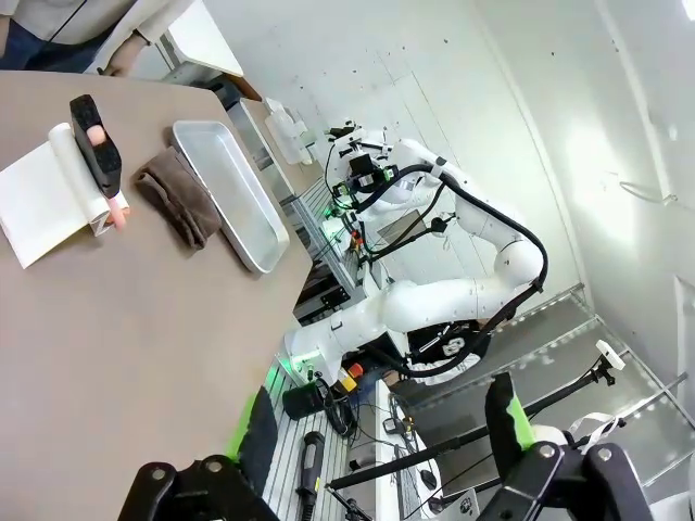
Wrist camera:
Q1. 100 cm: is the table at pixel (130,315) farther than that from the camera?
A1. Nope.

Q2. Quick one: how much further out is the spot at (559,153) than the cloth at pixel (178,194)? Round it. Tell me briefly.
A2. 257 cm farther.

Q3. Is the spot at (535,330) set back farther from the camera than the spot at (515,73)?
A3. Yep.

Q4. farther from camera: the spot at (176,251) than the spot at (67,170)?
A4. Yep.

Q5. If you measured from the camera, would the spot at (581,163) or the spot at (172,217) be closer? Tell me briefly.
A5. The spot at (172,217) is nearer the lens.

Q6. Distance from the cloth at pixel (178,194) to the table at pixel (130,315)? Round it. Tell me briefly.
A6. roughly 27 cm

